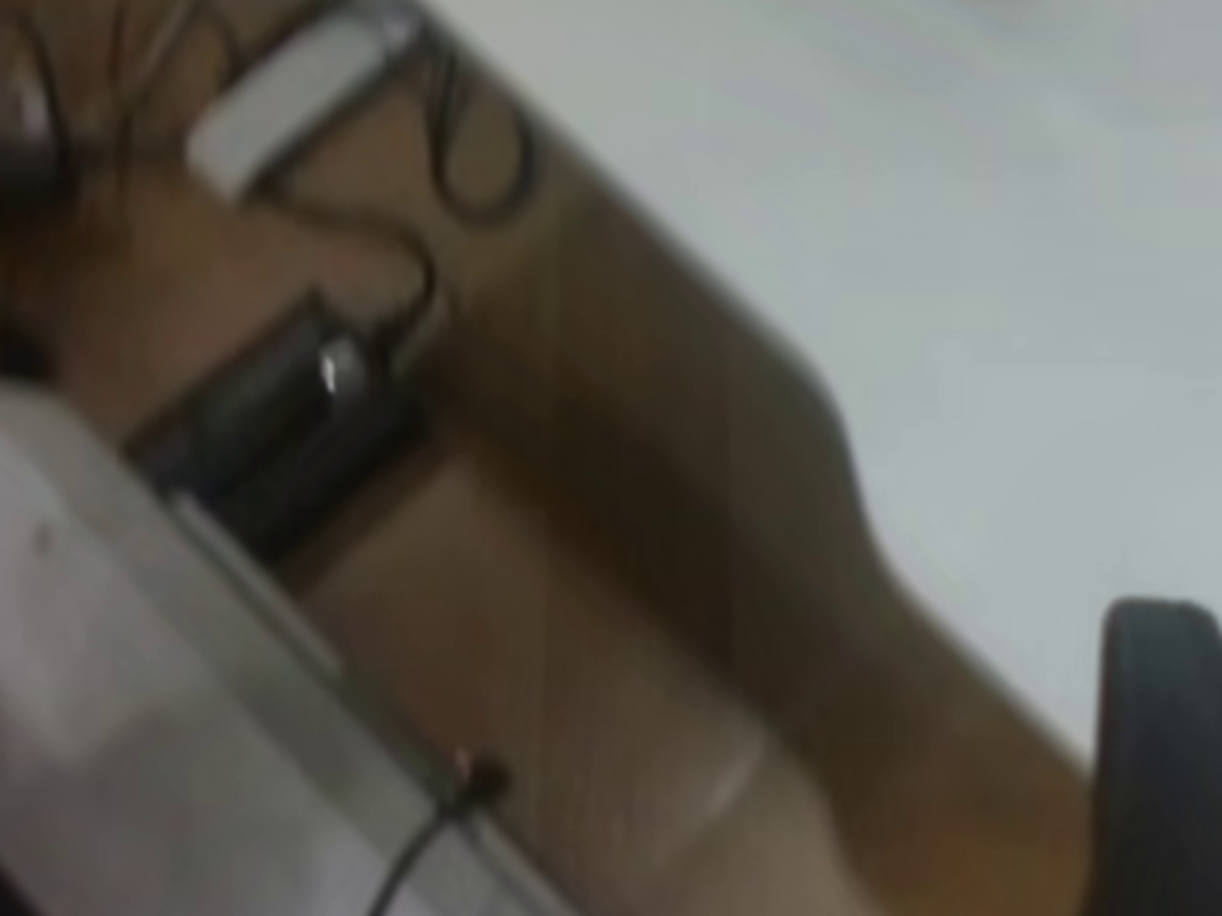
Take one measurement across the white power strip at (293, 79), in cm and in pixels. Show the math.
Actual span ≈ 7.2 cm
Edge pixels: (272, 55), (329, 120)
Span in the image = √((329 - 272)² + (120 - 55)²) = 86 px
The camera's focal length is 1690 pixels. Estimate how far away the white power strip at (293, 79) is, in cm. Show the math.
Depth = focal length · actual span / span in the image = 1690 · 7.2 / 86 = 141.5 cm
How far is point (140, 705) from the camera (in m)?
0.704
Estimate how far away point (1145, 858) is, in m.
0.090
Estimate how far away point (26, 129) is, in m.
1.378
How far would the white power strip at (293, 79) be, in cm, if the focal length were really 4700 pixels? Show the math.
Depth = focal length · actual span / span in the image = 4700 · 7.2 / 86 = 393.5 cm
